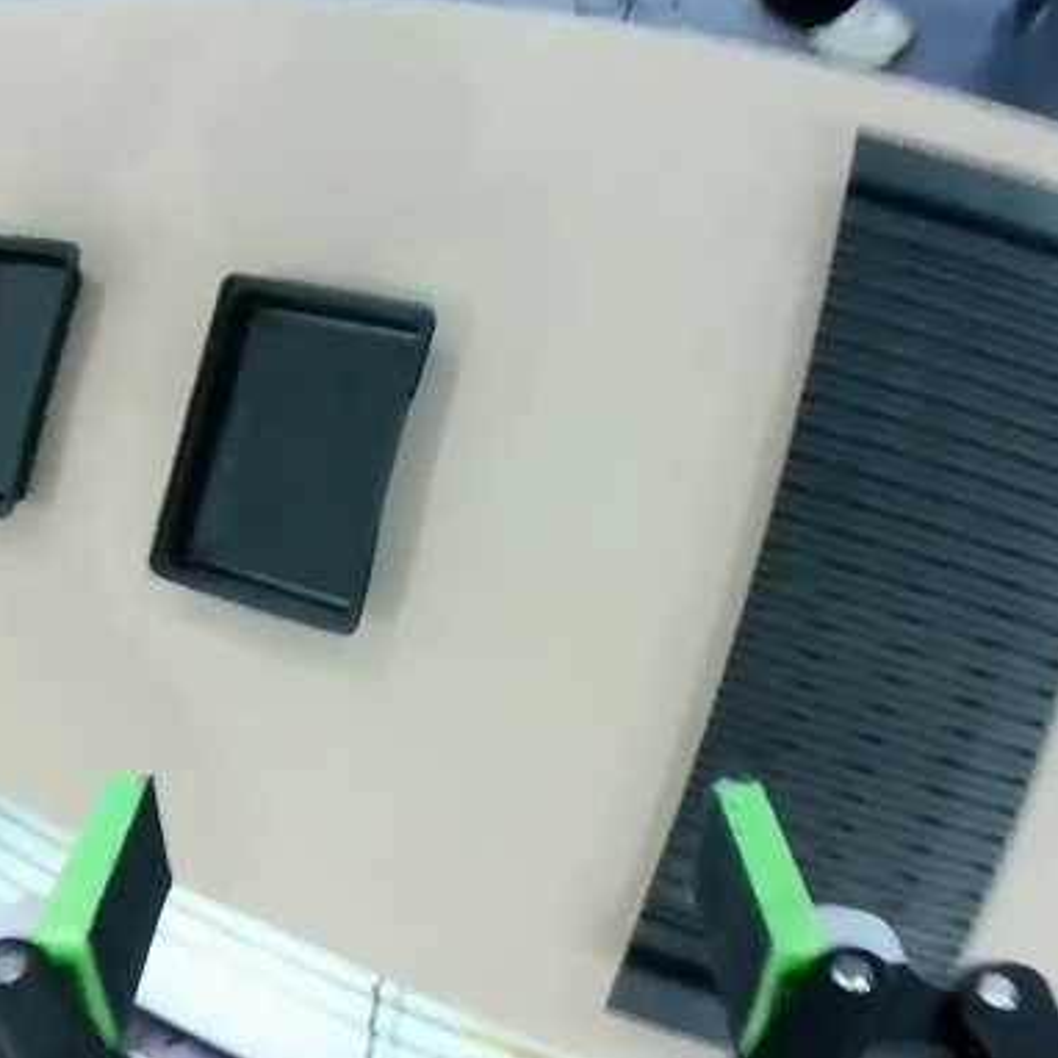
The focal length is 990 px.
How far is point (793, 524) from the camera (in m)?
0.479
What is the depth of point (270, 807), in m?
0.584
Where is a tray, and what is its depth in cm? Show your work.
Position in the image: (308, 378)
Edge pixels: (250, 605), (331, 288)
Size in the image = sqrt((331 - 250)**2 + (605 - 288)**2) = 327 px
Real size ~ 18.8 cm
Depth = focal length * real size / size in the image = 990 * 18.8 / 327 = 56.9 cm
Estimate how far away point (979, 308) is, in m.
0.450
